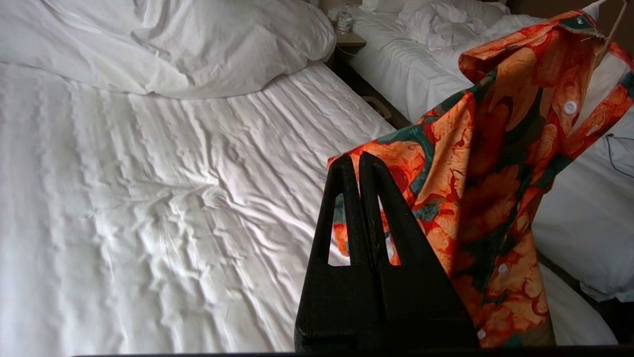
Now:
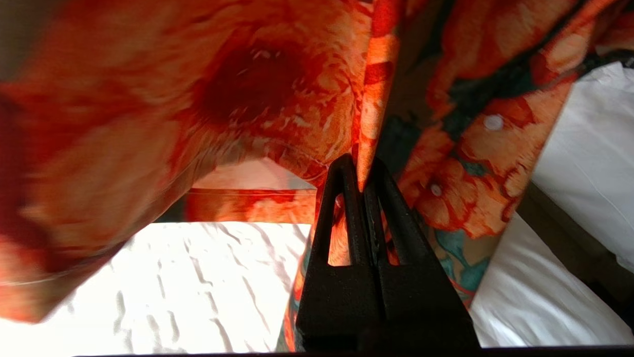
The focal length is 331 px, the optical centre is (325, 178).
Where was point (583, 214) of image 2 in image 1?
[548, 244]
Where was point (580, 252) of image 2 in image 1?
hidden
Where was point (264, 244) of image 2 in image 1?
[281, 230]
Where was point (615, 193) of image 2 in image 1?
[571, 222]
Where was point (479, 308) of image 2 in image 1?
hidden
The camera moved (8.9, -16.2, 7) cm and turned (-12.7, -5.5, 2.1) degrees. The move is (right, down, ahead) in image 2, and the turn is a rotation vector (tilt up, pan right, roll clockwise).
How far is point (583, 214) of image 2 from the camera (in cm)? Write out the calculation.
In image 1: (548, 244)
Lens distortion: small
Without the rotation = (548, 244) rotated by (12.7, 5.5, -2.1) degrees = (594, 163)
Parallax in y = 163 - 214 = -51 px
Pixels from centre = 163 - 178 = -15 px
Depth = (focal length * move down - pixels from centre * move ahead) / parallax = (331 * (-16.2) - (-15) * 7) / (-51) = (-5362.2 - (-105)) / (-51) = -5257.2 / (-51) = 103.1 cm
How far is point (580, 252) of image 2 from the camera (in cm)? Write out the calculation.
In image 1: hidden, so can't triangulate
Estimated depth ~ 111.7 cm
